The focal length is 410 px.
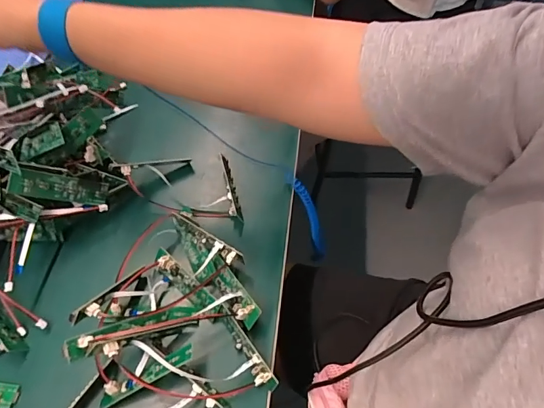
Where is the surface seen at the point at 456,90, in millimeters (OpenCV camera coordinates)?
(108, -66, 233)

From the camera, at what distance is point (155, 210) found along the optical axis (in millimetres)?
427

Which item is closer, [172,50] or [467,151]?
[467,151]

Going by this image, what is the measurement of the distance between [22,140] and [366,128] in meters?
0.313

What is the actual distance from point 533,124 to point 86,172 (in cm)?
37.9

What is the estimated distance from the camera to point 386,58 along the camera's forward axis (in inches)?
9.76

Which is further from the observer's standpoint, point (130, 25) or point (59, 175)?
point (59, 175)

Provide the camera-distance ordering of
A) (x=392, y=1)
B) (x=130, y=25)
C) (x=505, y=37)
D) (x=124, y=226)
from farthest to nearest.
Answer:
(x=392, y=1), (x=124, y=226), (x=130, y=25), (x=505, y=37)

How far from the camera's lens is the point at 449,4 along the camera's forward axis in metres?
0.742

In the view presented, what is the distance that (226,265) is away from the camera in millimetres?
374

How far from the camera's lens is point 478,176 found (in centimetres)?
28.5

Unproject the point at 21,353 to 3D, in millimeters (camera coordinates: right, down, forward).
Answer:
(-209, 125, 349)

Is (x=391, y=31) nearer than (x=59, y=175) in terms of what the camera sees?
Yes

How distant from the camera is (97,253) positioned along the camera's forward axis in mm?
407

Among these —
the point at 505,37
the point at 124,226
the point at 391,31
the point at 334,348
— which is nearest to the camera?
the point at 505,37

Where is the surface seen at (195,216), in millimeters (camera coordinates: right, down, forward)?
(-79, 13, 426)

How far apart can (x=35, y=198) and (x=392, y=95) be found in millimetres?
309

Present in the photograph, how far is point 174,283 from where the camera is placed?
38.2 centimetres

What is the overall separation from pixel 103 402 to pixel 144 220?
17.1cm

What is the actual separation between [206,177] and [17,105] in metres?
0.193

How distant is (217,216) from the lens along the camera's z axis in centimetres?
43.0

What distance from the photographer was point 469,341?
0.259m

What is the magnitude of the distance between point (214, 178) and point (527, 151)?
0.312 m
